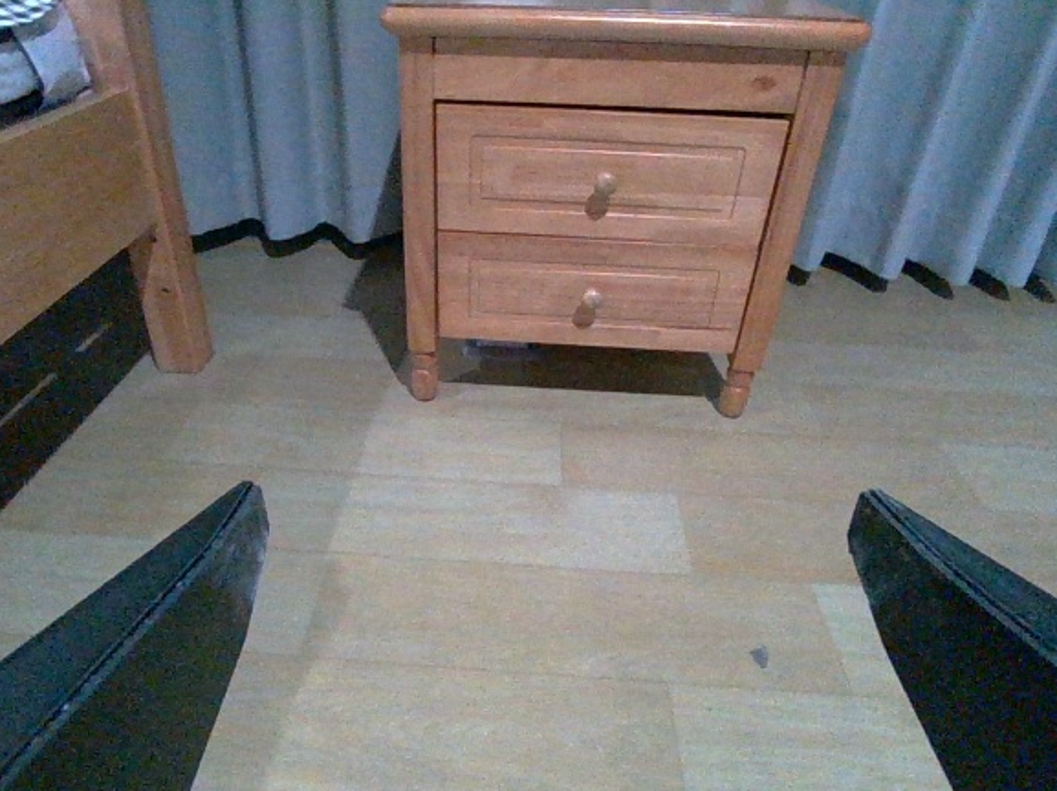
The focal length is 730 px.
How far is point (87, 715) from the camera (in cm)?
6.4
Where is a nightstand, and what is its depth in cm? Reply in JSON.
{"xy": [623, 79], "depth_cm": 74.4}
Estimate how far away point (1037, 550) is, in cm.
78.2
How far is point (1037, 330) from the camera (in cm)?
120.0
